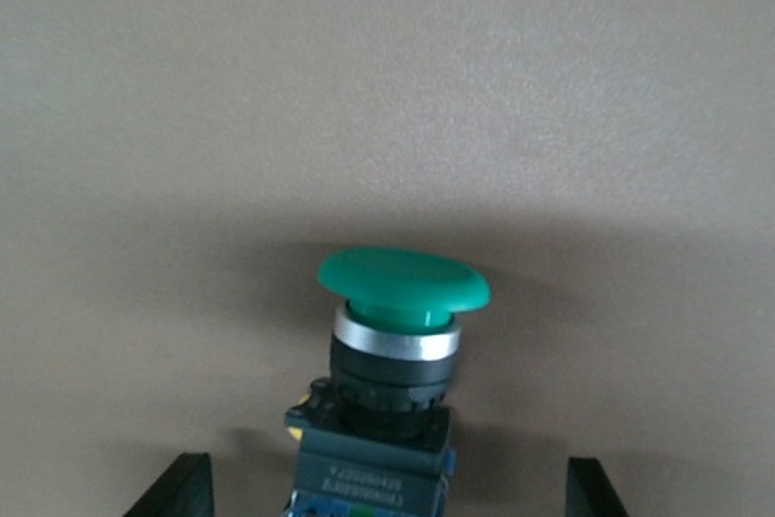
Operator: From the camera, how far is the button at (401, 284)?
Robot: Roughly 13.6 centimeters from the viewpoint.
